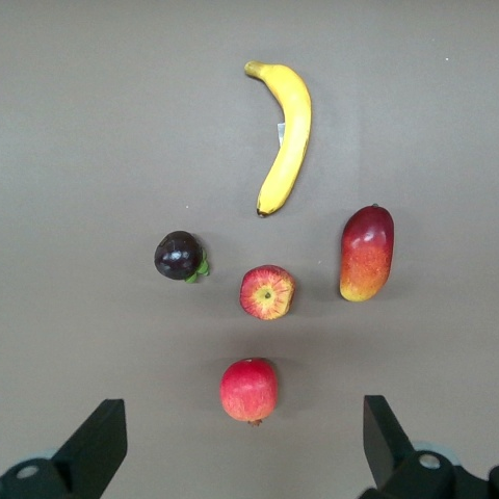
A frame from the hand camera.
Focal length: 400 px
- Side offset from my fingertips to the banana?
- About 2.6 centimeters right, I think.
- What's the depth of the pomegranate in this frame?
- Looks like 50.0 centimeters.
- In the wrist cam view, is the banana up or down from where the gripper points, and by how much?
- Should be 23.1 centimeters up.
